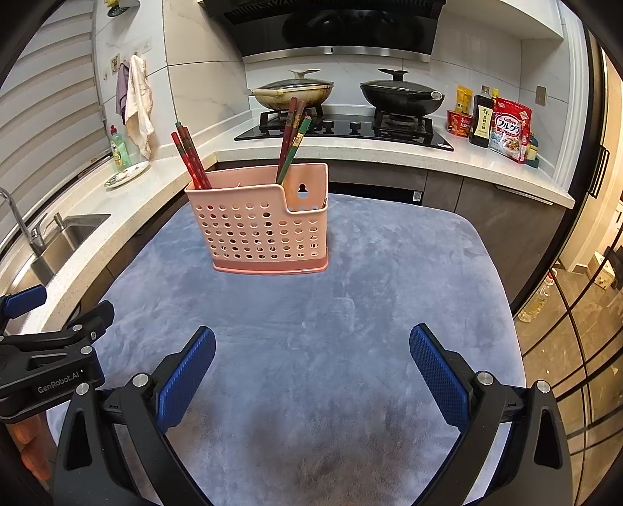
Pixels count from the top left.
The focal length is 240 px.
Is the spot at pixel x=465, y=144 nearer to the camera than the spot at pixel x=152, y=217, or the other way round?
spot at pixel x=152, y=217
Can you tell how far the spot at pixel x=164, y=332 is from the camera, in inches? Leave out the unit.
11
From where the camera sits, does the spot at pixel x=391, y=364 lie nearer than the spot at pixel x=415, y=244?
yes
